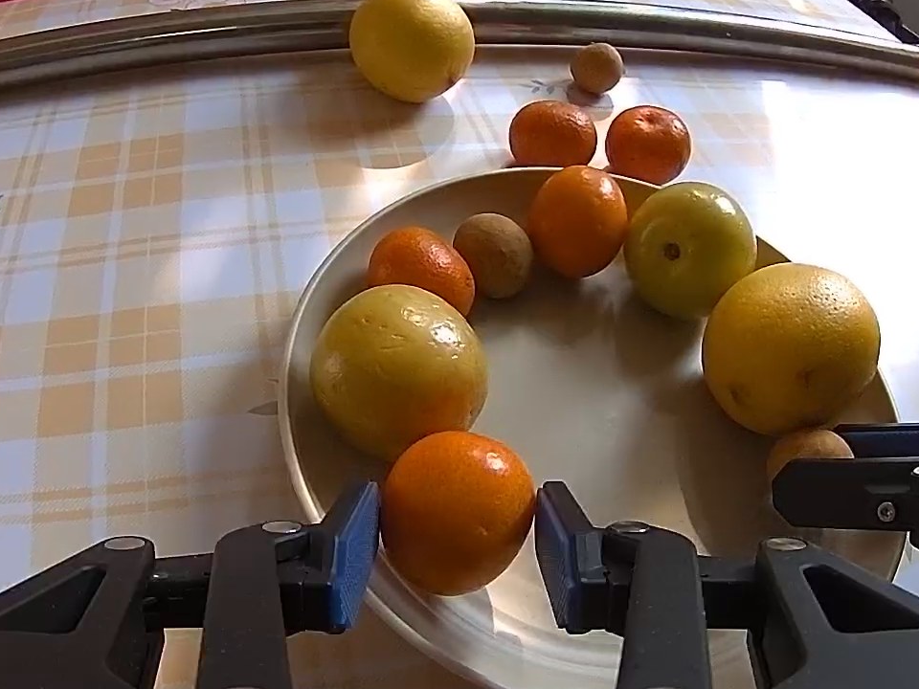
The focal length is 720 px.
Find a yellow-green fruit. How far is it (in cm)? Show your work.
Location: (396, 368)
Edge pixels: (316, 402), (476, 334)
Size in pixels = sqrt((476 - 316)**2 + (402 - 334)**2) = 174 px
Real size ~ 4.5 cm
Distance from the camera = focal length * real size / size in pixels = 720 * 4.5 / 174 = 18.6 cm
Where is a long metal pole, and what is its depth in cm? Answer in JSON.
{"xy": [36, 46], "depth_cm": 30.1}
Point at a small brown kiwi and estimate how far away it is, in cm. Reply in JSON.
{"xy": [806, 448], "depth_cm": 18.5}
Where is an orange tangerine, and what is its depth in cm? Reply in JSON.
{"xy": [456, 512], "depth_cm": 14.0}
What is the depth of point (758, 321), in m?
0.199
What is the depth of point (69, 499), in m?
0.183
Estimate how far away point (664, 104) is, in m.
0.368
